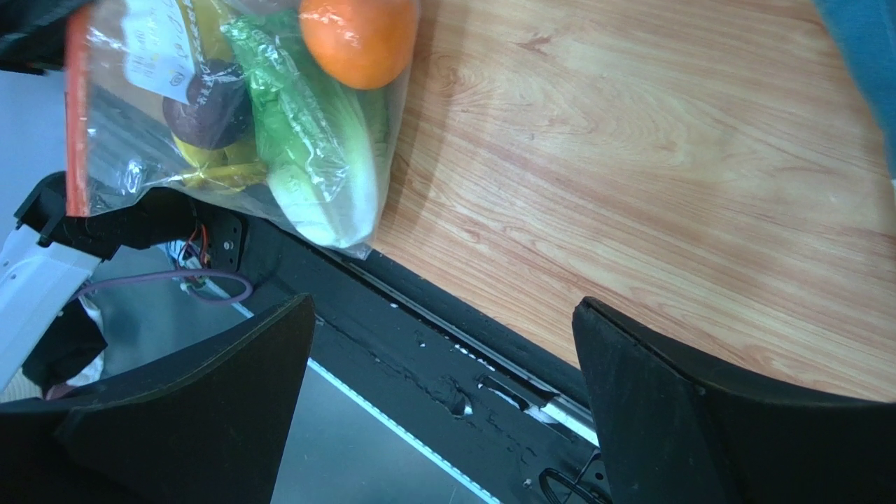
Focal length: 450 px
Projected onto the approach axis, the distance from the fingertips to the orange comes to 0.208 meters.
The gap from the gripper tips to the lettuce is around 0.215 meters.
Taken left-right from the claw, the white label is located 0.197 meters left.
For alignment with the bag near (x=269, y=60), the direction of travel is left.
The Euclidean distance from the gripper fingertips to the dark purple fruit near (x=210, y=123) is 0.267 meters.
Compared with the jaws, the orange is off to the left.
